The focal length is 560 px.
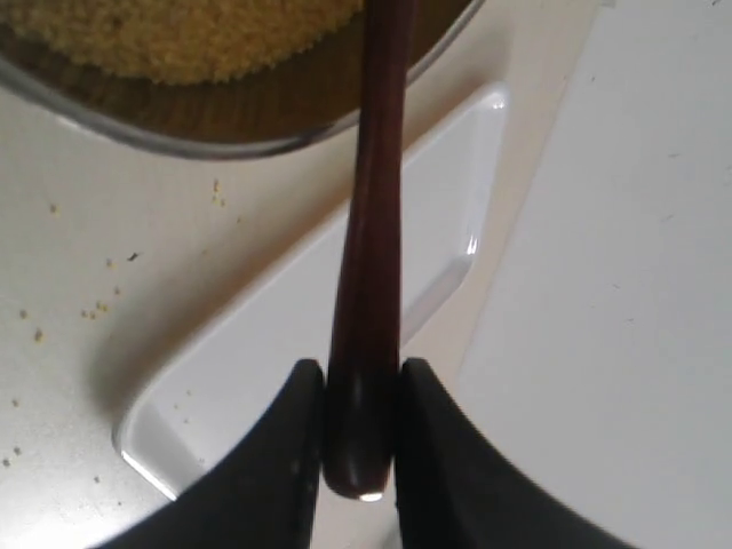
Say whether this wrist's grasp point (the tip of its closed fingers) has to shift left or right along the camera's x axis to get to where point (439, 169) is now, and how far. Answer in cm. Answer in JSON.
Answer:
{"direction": "right", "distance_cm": 4.4}

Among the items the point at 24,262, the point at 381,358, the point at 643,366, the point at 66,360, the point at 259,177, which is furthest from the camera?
the point at 643,366

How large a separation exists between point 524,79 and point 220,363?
24.6cm

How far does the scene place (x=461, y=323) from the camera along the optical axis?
55.2 cm

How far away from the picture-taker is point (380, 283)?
106 mm

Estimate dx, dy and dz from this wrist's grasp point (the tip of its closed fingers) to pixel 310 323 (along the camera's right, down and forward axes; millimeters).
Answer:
(-27, 6, 175)

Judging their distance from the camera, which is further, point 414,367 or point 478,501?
point 414,367

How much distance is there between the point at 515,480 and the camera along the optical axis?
2.96 inches

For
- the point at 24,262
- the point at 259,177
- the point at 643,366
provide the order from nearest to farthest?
1. the point at 24,262
2. the point at 259,177
3. the point at 643,366

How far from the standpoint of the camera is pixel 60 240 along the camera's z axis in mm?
154

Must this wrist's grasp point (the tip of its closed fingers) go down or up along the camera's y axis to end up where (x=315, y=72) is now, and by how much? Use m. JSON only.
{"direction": "up", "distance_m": 0.069}

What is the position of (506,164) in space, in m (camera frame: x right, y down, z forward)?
(0.102, -0.062, 0.404)

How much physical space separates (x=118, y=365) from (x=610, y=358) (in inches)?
17.46

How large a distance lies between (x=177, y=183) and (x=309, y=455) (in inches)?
4.55

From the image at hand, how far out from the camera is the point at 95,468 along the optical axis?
0.716ft

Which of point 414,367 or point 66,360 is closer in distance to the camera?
point 414,367

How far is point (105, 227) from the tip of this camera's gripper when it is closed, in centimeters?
9.3

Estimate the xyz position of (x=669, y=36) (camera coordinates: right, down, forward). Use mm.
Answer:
(191, -134, 355)

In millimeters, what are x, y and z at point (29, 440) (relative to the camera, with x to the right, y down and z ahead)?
(-108, 62, 183)

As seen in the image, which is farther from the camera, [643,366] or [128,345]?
[643,366]

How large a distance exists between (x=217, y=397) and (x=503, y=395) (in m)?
0.454

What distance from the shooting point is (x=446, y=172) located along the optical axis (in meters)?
0.327

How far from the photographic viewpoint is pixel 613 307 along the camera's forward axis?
48.2cm

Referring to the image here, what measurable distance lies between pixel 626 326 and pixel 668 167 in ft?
0.497

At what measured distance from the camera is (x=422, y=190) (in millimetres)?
314

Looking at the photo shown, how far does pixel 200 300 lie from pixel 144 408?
0.047m

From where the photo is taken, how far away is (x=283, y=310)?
0.866ft
